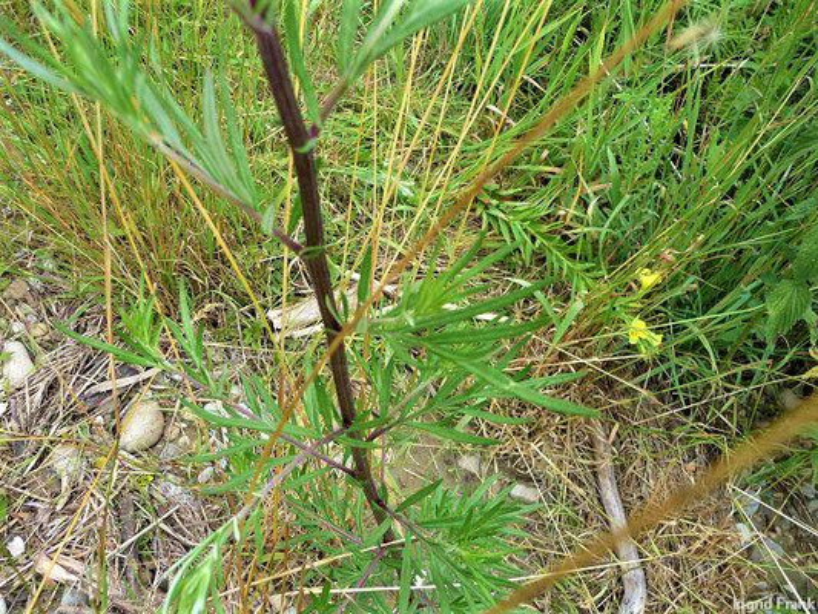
The true length of the green leaf located at (x=511, y=384), not its pixel size, is 0.10 meters.
The distance from the camera to the small stone located at (x=141, y=425) comes out to 1.09 meters.
The width of the plant stem located at (x=315, y=244) is 0.01 meters.
The distance between the lens and the green leaf located at (x=511, y=384) is 0.59 meters.
The small stone located at (x=141, y=425) measures 0.04 meters across.
